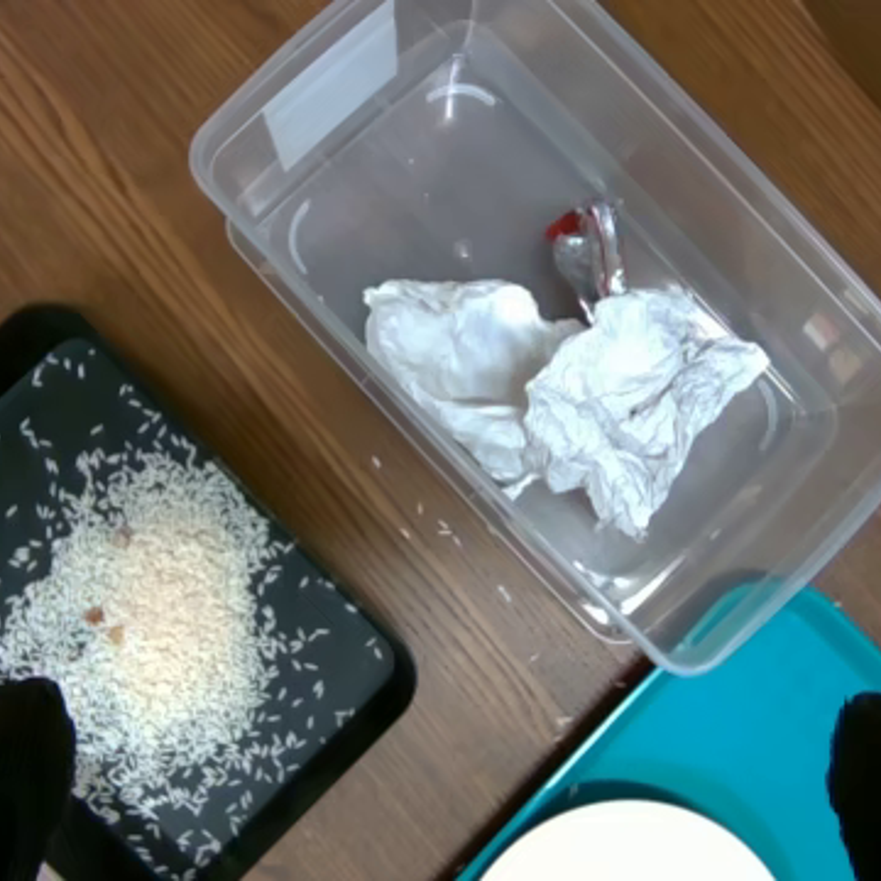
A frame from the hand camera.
**Is the white plate at (617, 840) within 25 inches of the gripper's fingertips by straight-line distance? Answer yes or no.**
yes

**From the wrist camera's view, toward which side should the teal tray at (710, 745) be moved to get in line with the gripper?**
left

**Considering only down and up in the image, which one brings the gripper closer to the teal tray at (710, 745)?**
down

